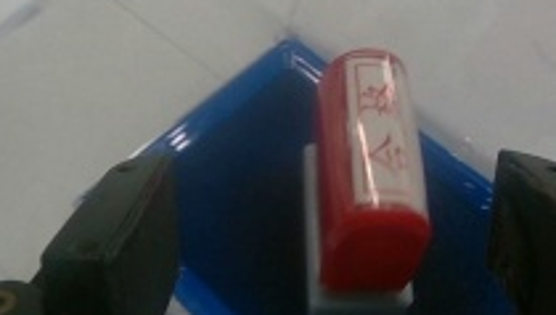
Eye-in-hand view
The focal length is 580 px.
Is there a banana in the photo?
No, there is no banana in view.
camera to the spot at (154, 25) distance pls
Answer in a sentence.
The spot at (154, 25) sits 0.214 metres from the camera.
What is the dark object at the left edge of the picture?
It is one of the gripper's jaws.
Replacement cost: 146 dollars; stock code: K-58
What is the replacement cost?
146 dollars
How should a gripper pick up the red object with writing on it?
Close the jaws gently on its opposite sides and lift it straight up.
